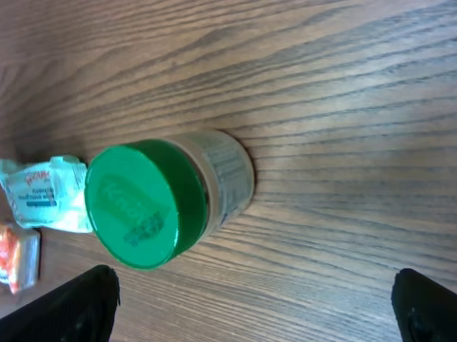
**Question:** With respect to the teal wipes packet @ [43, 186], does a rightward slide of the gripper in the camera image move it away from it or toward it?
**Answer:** away from it

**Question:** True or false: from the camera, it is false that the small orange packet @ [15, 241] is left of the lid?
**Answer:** false

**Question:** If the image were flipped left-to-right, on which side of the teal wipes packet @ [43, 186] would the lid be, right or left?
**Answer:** left

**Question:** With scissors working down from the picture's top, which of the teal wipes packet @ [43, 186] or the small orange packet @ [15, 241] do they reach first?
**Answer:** the teal wipes packet

